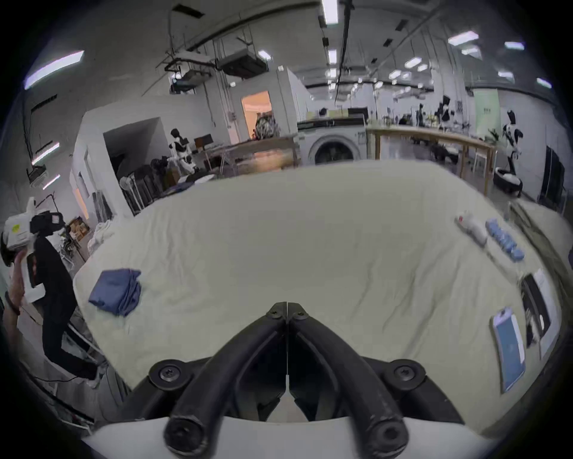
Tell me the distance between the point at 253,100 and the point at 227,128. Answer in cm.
Approx. 154 cm.
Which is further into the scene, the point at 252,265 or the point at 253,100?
The point at 253,100.
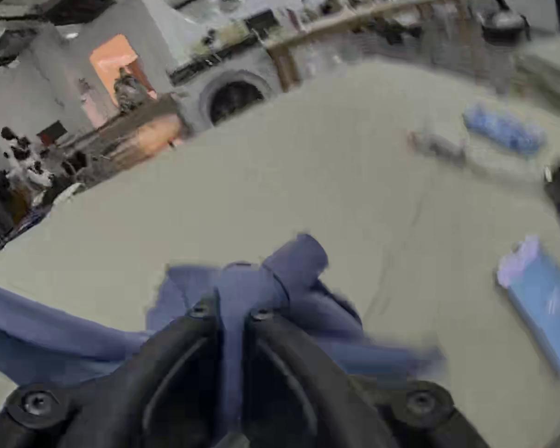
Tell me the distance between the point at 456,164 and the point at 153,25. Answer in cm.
Approx. 679 cm.
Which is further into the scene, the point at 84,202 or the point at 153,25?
The point at 153,25.
